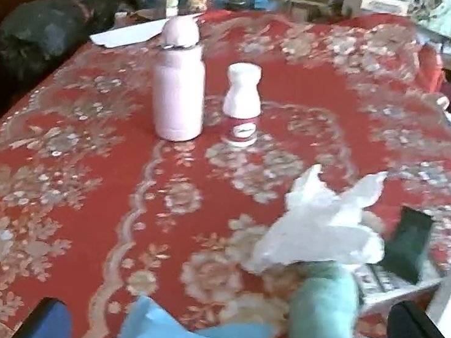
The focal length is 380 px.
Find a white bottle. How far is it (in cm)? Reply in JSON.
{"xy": [242, 103], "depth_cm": 48.2}
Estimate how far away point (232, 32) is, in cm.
89.6
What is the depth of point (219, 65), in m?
0.760
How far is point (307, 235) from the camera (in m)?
0.324
